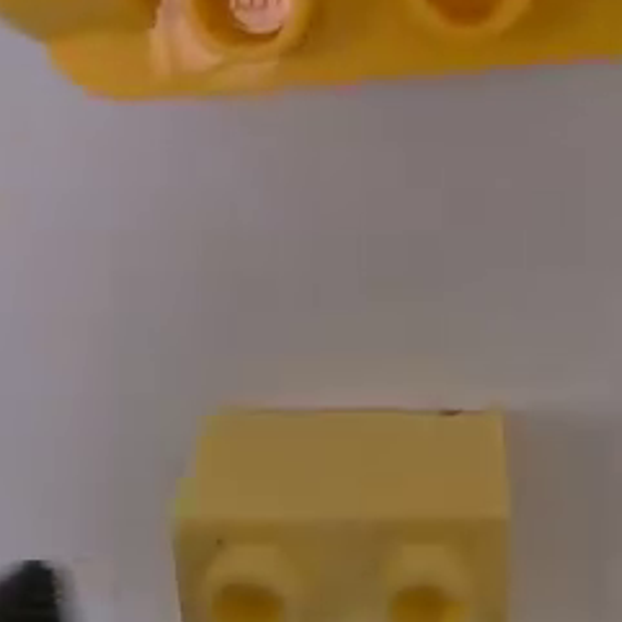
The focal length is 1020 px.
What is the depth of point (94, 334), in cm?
10.8
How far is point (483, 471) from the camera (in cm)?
9.6
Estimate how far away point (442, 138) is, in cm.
9.7
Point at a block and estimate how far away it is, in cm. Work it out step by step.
Pixel: (341, 538)
Edge pixels: (178, 603), (506, 607)
Size in pixels = sqrt((506 - 178)^2 + (607 - 603)^2) = 328 px
True size ≈ 2.9 cm
Depth = focal length * true size / size in pixels = 1020 * 2.9 / 328 = 9.0 cm
